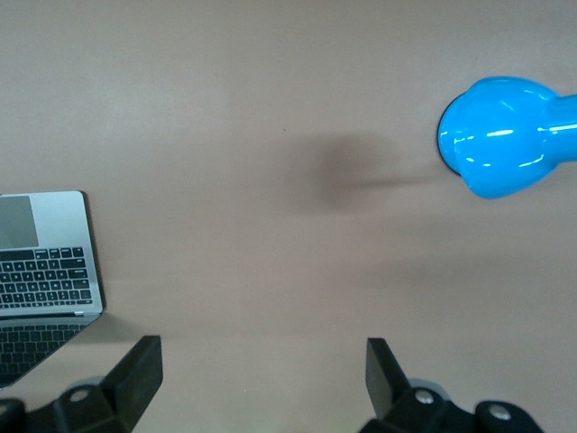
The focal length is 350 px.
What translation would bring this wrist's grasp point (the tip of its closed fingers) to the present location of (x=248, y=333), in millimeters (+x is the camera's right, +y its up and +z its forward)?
(-63, -142, 445)

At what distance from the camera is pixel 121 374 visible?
0.12 metres

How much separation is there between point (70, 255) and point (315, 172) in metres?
0.42

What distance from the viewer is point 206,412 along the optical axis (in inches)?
25.19

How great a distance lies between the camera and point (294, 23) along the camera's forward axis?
51.1 centimetres

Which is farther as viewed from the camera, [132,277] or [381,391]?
[132,277]

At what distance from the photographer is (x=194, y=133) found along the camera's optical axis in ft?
1.78

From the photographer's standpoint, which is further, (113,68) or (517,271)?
(517,271)

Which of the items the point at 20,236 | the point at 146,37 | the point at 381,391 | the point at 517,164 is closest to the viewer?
the point at 381,391

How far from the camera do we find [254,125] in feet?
1.77

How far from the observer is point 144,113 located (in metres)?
0.53

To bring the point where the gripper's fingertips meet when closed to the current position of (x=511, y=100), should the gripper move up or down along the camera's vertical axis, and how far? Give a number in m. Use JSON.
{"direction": "up", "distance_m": 0.161}

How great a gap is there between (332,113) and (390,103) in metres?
0.09

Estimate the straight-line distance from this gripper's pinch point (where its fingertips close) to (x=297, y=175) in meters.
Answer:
0.41

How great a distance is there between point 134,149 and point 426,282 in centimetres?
52.7

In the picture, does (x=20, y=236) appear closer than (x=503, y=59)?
No

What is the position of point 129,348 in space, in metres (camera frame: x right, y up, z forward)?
(-0.285, -0.231, 0.613)

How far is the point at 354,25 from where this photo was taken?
51.3cm

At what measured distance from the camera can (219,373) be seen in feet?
2.05

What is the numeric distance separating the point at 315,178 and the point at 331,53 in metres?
0.19

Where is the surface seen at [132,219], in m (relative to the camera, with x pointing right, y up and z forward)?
(-0.257, -0.003, 0.567)

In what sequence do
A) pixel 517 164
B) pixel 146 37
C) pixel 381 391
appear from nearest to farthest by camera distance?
pixel 381 391, pixel 517 164, pixel 146 37

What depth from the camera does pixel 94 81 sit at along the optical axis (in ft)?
1.72

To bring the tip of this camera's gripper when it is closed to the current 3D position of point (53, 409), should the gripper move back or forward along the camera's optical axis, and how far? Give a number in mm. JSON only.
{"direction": "back", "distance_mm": 64}

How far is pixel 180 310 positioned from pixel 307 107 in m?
0.40

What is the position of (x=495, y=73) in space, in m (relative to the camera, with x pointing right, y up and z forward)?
(0.313, 0.221, 0.528)

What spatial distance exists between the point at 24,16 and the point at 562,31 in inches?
31.21
